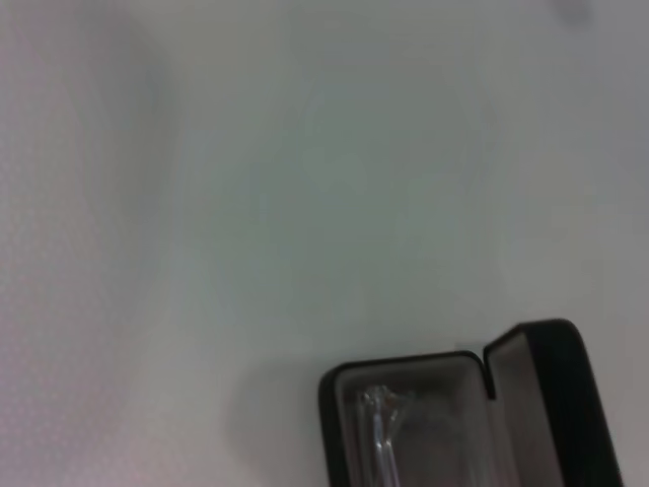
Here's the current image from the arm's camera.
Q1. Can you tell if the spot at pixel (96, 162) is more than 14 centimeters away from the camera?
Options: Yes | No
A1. Yes

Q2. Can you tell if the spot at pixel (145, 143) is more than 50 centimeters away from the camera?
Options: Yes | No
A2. No

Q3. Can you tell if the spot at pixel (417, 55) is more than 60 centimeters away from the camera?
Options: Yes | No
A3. No

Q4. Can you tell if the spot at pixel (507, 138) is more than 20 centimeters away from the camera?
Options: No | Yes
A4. Yes

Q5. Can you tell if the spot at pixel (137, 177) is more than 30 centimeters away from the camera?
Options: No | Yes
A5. No

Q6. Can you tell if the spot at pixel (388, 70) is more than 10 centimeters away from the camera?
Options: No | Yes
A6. Yes

